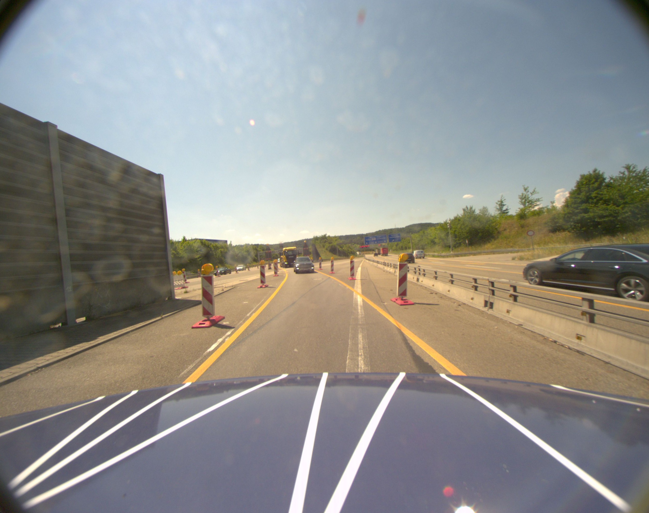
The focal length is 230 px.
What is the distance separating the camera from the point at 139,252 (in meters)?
9.10

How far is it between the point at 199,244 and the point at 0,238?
8062 centimetres

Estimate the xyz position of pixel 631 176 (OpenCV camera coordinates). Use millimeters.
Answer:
(40067, -10777, 29832)

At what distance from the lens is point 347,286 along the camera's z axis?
1222 cm

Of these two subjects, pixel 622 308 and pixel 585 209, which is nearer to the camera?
pixel 622 308

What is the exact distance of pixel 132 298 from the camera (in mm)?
8551

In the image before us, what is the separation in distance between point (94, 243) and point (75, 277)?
124 centimetres

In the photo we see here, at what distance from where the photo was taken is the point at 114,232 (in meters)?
8.16

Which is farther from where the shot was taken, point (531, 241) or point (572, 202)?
point (531, 241)

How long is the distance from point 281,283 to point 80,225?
9.81 m

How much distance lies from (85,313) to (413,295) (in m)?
10.8

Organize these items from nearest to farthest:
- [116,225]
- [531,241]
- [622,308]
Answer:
[622,308] < [116,225] < [531,241]

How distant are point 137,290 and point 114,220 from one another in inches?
106

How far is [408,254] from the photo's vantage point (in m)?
31.6

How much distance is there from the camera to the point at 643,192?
87.9ft

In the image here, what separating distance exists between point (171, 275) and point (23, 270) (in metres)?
4.90

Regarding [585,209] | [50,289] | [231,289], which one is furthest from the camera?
[585,209]

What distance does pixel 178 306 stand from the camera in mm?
8849

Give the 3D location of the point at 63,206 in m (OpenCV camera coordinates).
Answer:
(-7.75, -1.56, 6.73)

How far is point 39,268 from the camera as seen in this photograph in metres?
6.04

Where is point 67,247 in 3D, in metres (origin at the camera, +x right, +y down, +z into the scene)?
(-7.61, -0.35, 6.73)

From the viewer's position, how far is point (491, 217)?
55197 millimetres

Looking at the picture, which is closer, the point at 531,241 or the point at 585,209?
the point at 585,209
